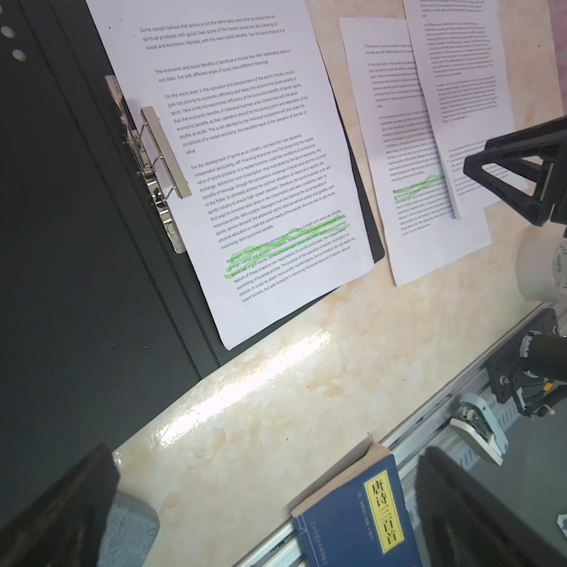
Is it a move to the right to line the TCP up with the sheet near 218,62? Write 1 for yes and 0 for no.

0

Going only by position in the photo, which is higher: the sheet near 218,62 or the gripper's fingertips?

the sheet near 218,62

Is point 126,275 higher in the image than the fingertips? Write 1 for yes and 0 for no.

1

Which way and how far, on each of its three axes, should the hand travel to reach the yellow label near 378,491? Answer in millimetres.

right 130 millimetres, then down 267 millimetres, then forward 157 millimetres

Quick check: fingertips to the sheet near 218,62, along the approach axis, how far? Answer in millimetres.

286 millimetres

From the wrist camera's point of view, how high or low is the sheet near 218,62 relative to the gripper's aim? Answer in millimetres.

up 127 millimetres

